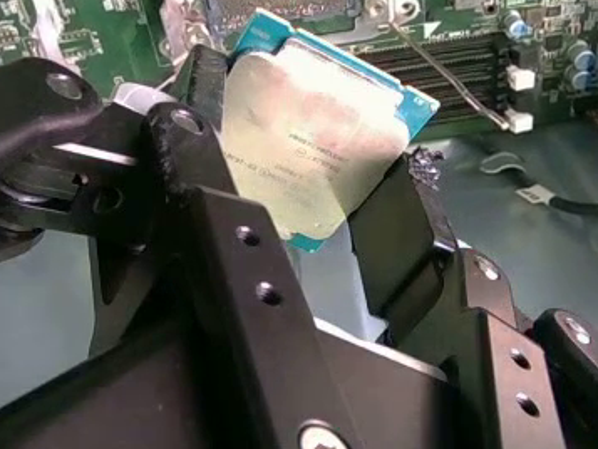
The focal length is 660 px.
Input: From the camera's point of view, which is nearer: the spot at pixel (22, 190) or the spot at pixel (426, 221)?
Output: the spot at pixel (22, 190)
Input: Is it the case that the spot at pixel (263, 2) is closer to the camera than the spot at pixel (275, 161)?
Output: no
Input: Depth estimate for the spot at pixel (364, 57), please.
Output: 26.6 cm
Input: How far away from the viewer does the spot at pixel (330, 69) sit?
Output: 13.4 cm
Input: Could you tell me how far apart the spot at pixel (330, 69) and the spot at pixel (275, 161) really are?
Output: 2.5 cm
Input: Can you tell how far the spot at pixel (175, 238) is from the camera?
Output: 9.2 cm
